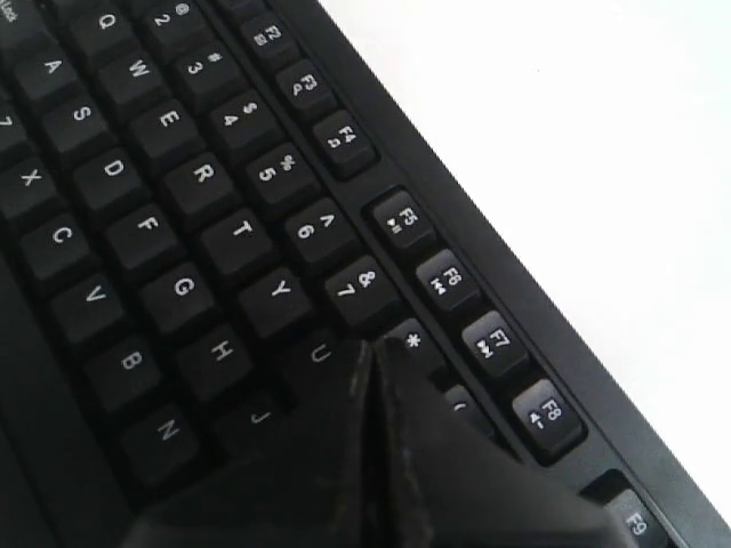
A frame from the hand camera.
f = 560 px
How far into the scene is the spot at [169, 472], counting from the camera (cm)?

12.5

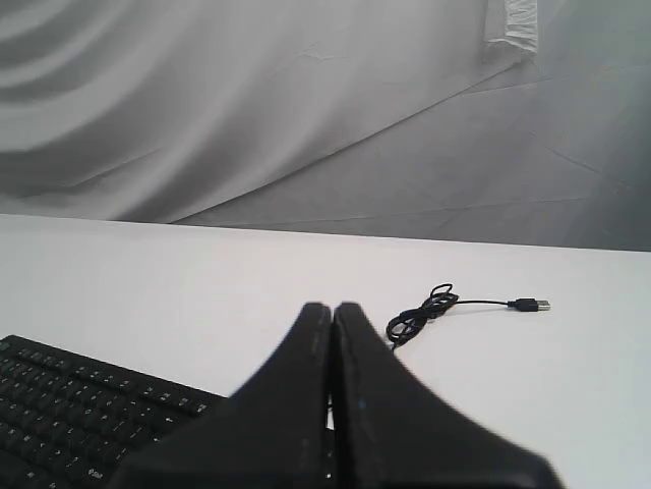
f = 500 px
How far into the scene is the spot at [433, 313], counting from the camera (cm)?

51.2

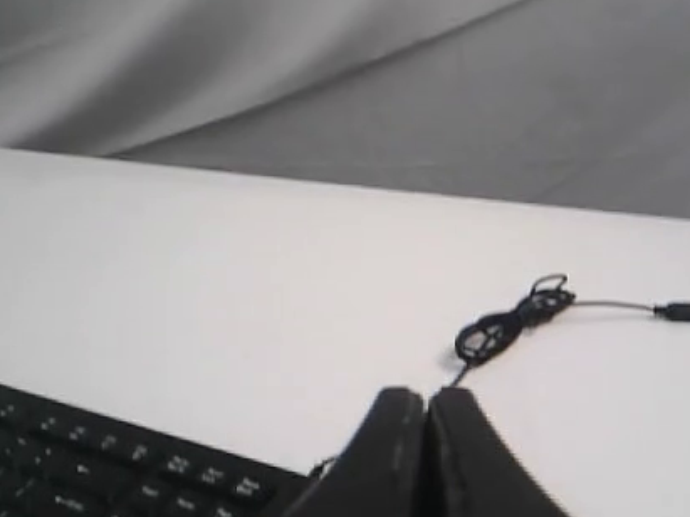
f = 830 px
How far into the scene is the spot at [648, 83], counting from the camera (cm)?

99.4

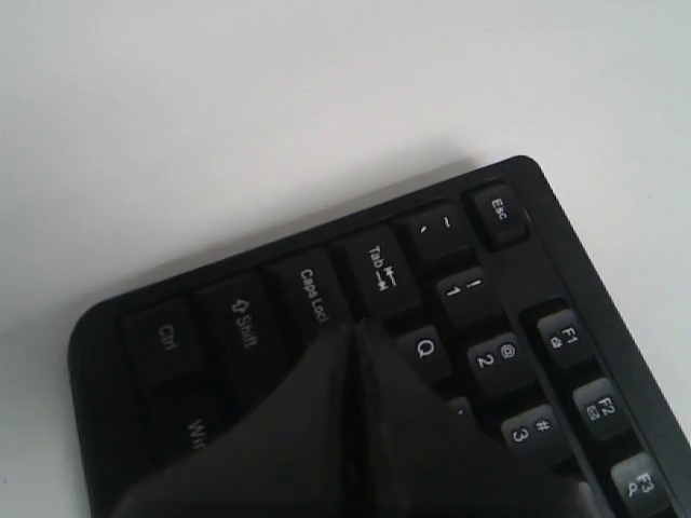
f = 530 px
How far into the scene is the spot at [226, 404], counting from the camera (cm)?

12.9

